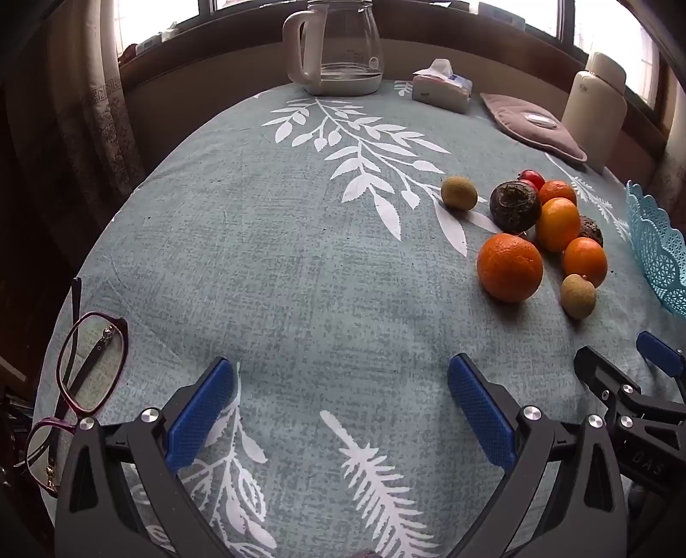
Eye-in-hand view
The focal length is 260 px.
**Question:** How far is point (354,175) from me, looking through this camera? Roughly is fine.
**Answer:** roughly 0.20 meters

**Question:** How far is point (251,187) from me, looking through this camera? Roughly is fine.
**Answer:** roughly 0.19 meters

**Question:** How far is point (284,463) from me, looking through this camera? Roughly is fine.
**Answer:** roughly 0.09 meters

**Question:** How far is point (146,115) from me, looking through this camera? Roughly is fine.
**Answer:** roughly 0.55 meters

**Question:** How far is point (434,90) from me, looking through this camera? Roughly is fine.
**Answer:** roughly 0.32 meters

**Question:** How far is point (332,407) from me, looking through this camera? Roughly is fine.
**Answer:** roughly 0.10 meters

